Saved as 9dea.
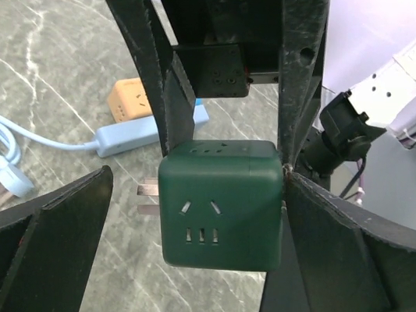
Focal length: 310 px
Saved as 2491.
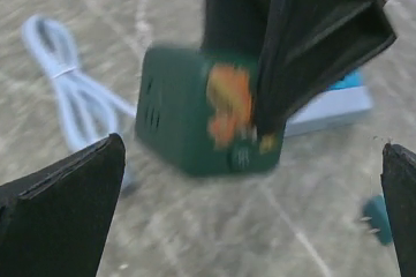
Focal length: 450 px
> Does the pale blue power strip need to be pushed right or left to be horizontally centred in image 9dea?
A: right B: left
A
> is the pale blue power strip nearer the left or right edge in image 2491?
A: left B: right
B
